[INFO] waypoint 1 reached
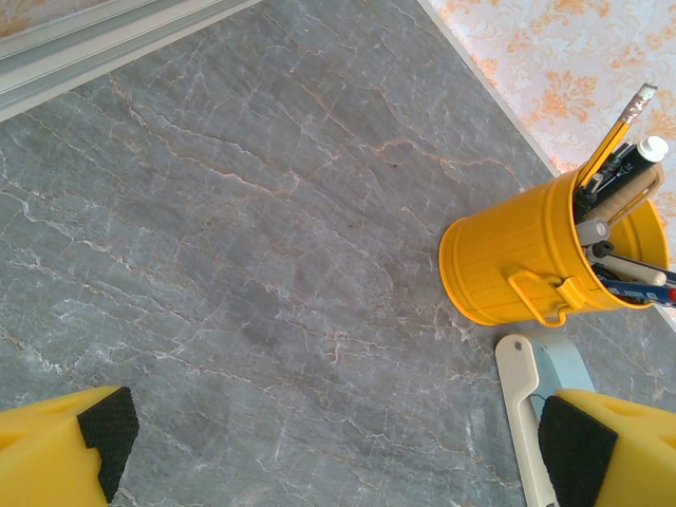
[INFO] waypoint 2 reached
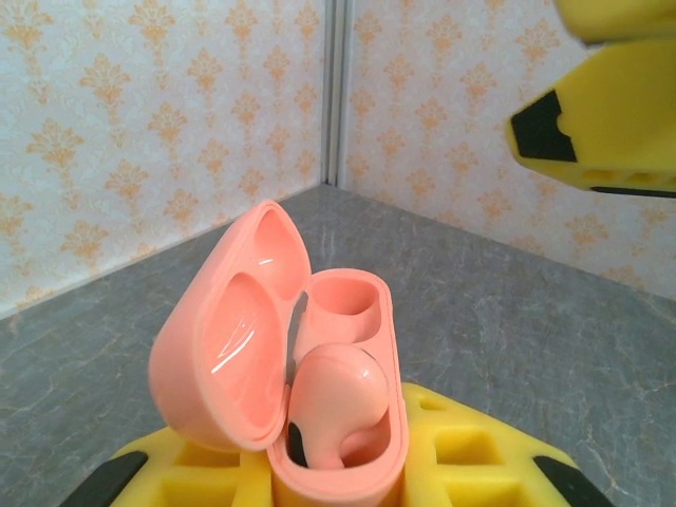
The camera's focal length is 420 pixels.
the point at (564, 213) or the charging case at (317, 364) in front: The charging case at (317, 364).
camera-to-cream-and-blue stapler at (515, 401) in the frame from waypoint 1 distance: 12 in.
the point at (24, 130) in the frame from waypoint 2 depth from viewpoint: 17 in.
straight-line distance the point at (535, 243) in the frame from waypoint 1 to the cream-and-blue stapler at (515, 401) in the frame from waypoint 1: 5 in.
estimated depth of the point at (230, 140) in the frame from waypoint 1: 11 in.
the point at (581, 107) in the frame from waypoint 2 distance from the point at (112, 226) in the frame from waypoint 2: 22 in.
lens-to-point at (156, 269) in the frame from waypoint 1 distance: 9 in.
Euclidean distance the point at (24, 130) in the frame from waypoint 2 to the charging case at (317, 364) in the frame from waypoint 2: 21 in.
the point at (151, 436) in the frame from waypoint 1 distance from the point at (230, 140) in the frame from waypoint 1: 7 in.
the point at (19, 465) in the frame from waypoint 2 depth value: 12 in.
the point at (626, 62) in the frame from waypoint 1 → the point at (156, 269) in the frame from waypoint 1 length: 17 in.
